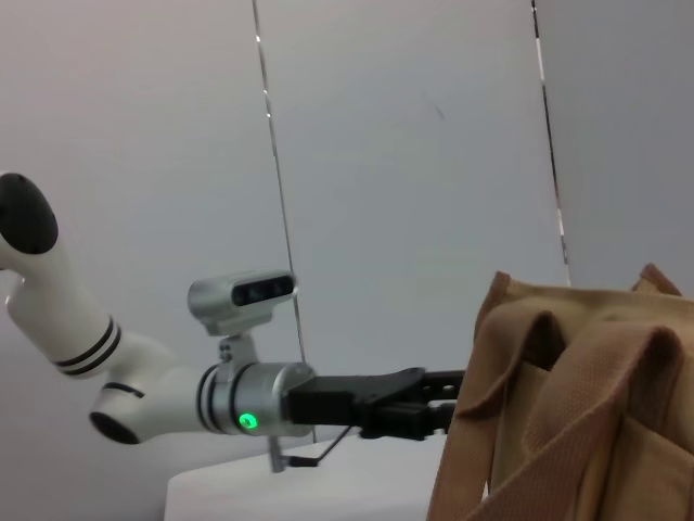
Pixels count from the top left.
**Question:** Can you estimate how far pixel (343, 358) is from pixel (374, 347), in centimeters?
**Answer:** about 4.6 cm

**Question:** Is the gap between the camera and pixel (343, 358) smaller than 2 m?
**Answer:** yep

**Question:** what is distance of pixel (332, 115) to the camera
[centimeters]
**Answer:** about 85.8 cm

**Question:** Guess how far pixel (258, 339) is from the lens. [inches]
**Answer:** about 33.0 in

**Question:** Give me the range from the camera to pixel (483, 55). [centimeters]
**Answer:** about 91.5 cm

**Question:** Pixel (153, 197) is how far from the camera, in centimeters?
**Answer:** about 79.7 cm

